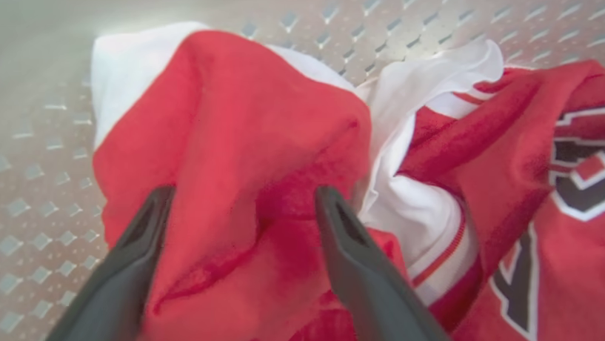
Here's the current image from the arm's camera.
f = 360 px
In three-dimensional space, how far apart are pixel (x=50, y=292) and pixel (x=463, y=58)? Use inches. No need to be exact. 7 inches
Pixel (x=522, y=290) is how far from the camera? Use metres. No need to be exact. 0.12 metres
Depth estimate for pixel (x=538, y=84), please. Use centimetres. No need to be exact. 15 centimetres
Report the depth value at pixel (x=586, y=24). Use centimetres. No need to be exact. 14 centimetres
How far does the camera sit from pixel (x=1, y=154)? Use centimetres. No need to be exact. 9 centimetres
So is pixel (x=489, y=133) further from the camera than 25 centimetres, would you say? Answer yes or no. no
